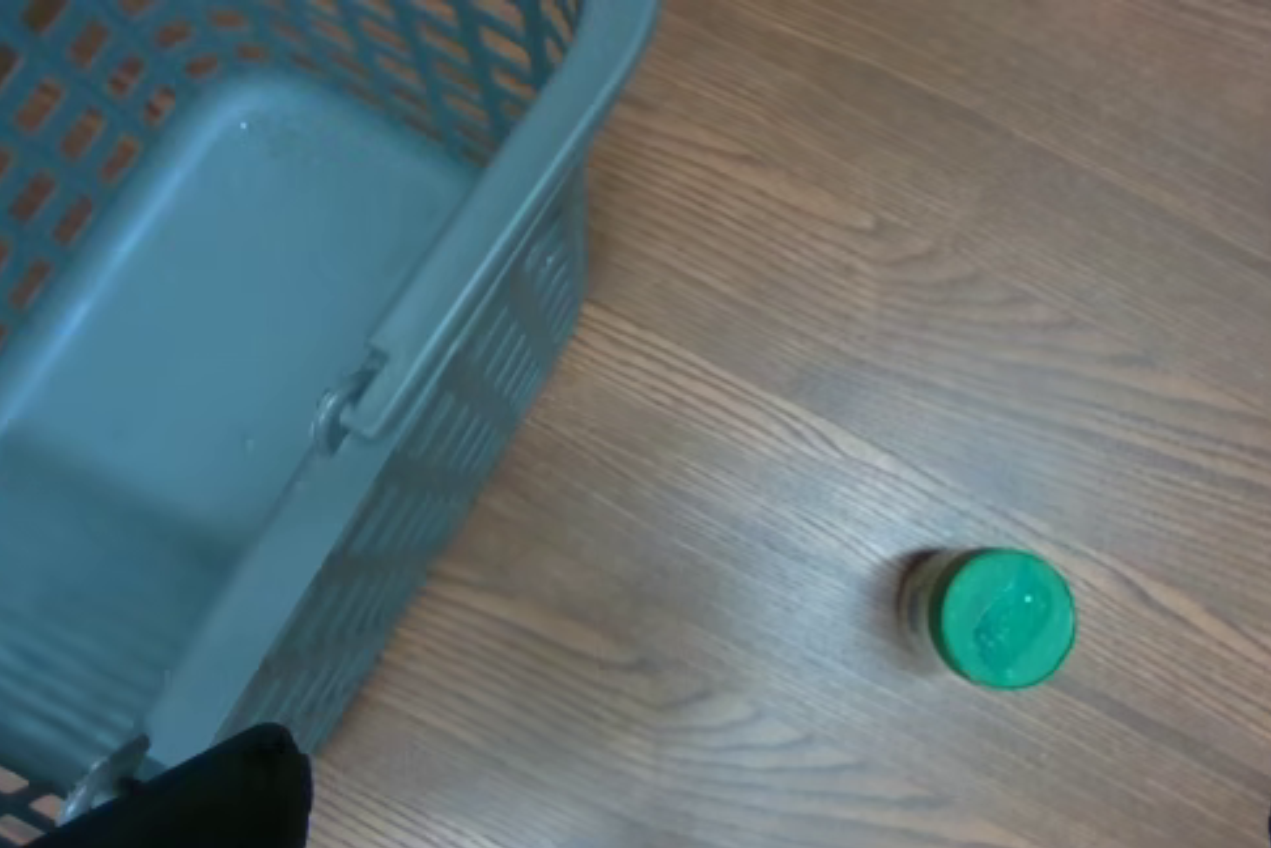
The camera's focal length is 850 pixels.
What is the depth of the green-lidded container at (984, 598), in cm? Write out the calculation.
Actual span ≈ 6.3 cm
Edges: (987, 550), (987, 687)
Span in pixels = 687 − 550 = 137 px
Depth = focal length × actual span ÷ span in pixels = 850 × 6.3 ÷ 137 = 39.1 cm
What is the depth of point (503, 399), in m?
0.378
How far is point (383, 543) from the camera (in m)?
0.314
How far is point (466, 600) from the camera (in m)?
0.456
